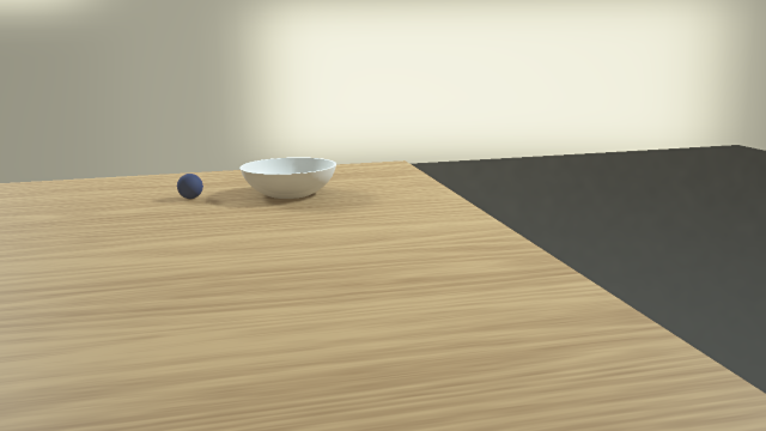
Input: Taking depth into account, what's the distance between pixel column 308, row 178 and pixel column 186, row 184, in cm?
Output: 19
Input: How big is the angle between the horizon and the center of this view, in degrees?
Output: 14
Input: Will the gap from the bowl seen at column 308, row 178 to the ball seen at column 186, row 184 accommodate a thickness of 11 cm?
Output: No
